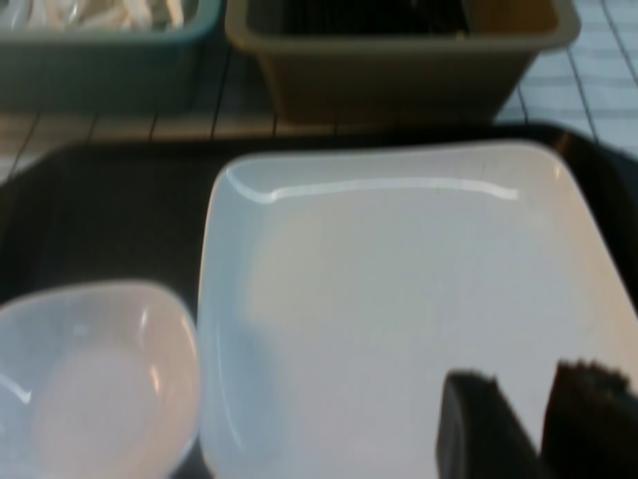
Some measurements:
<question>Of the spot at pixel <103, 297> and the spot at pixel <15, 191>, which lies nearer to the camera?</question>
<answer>spot at pixel <103, 297></answer>
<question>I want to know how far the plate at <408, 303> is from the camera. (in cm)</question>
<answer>39.1</answer>
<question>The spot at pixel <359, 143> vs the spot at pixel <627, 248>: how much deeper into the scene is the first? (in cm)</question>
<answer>6.6</answer>
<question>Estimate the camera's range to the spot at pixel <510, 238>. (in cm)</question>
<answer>42.6</answer>
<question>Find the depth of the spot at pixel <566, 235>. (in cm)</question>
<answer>42.3</answer>
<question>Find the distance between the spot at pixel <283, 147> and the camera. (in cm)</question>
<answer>47.5</answer>
